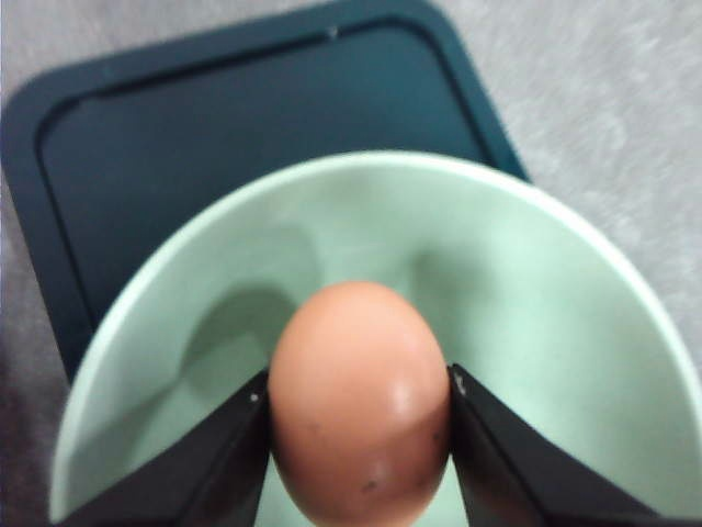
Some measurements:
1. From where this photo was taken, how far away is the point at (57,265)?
Its depth is about 5.9 in.
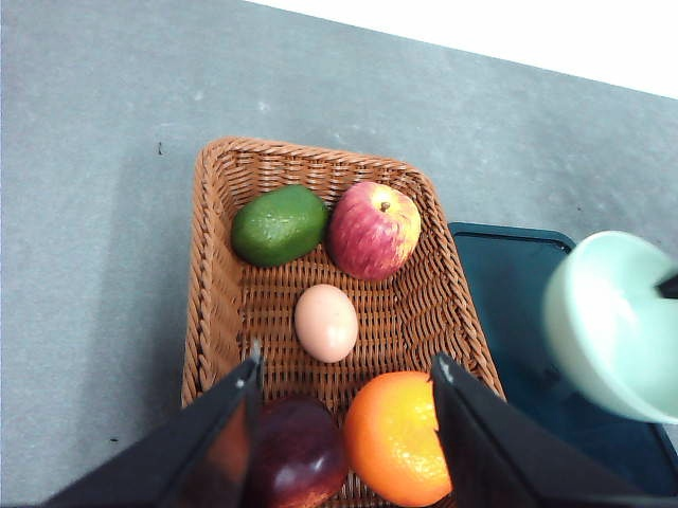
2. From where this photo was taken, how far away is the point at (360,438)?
Its depth is about 11.0 in.
